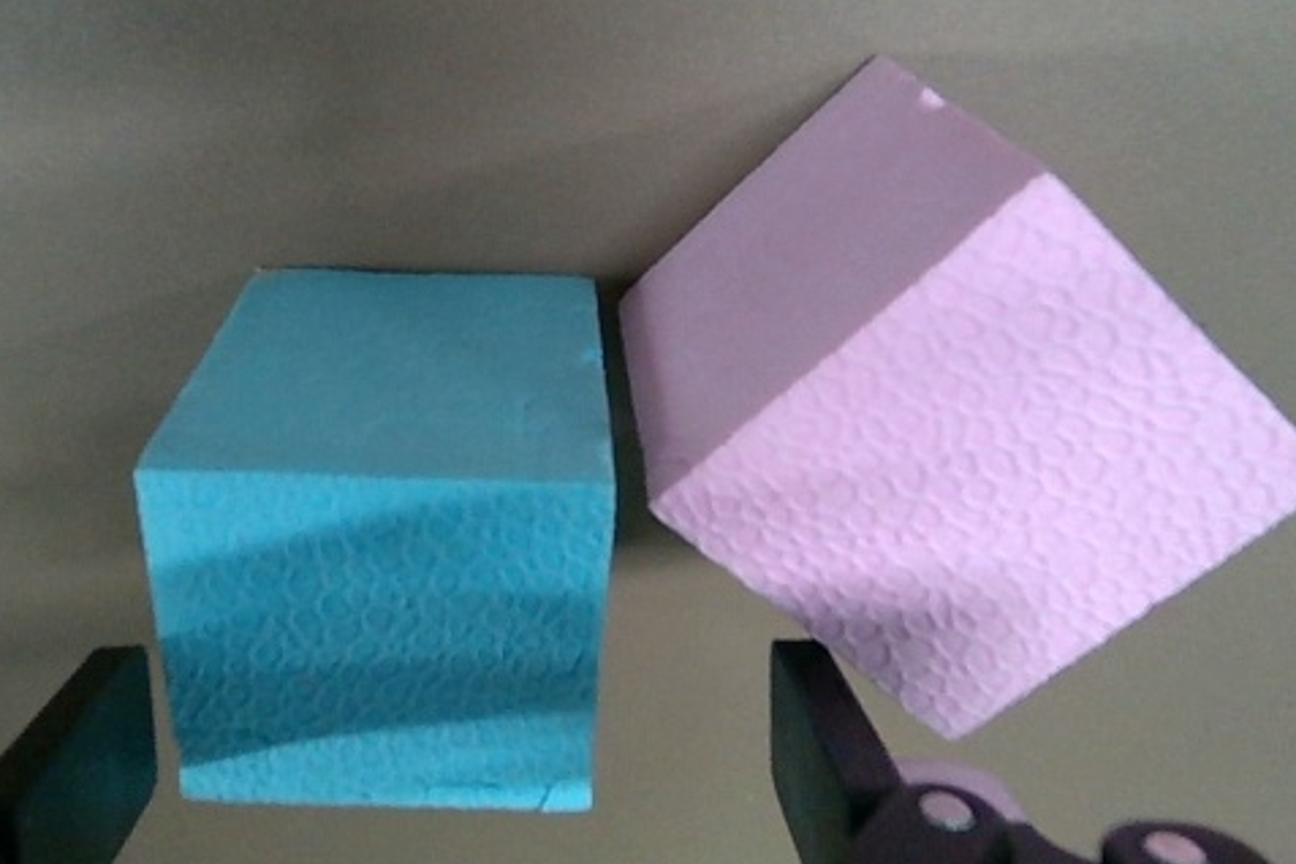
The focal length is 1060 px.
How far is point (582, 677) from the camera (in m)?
0.139
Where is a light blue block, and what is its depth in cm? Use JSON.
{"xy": [373, 482], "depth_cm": 12.8}
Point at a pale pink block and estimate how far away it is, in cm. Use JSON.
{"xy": [927, 408], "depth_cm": 11.8}
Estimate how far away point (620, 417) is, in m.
0.190
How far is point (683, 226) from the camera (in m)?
0.176
